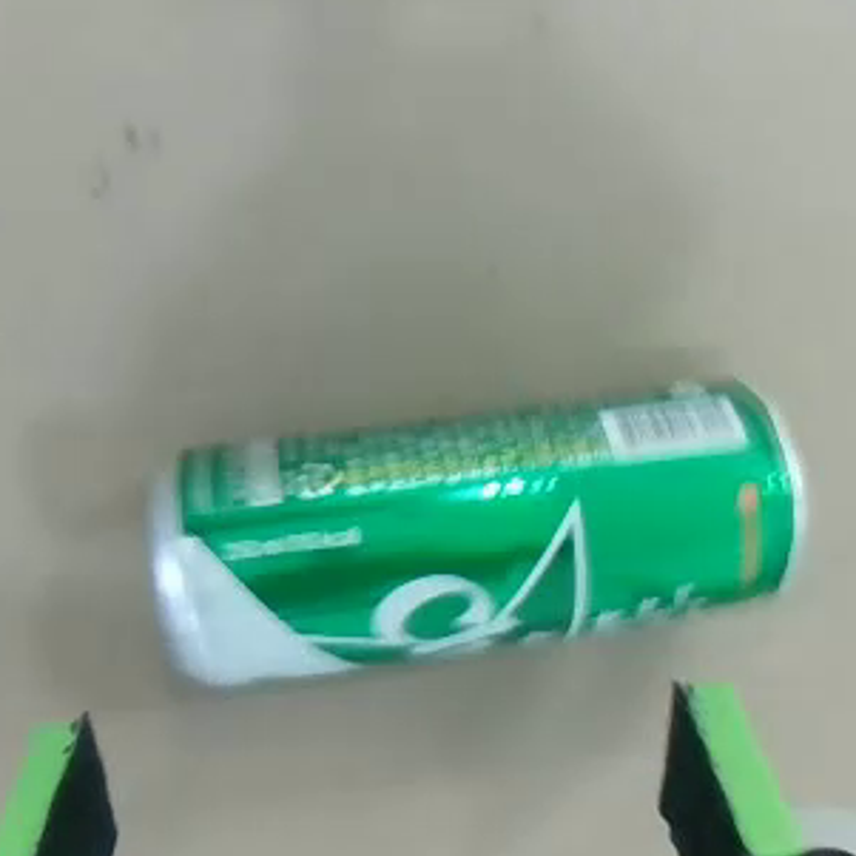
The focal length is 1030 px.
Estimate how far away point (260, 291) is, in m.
0.234
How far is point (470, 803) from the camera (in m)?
0.270
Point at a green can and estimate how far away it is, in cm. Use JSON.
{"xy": [479, 527], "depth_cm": 19.7}
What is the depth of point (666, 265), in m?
0.236
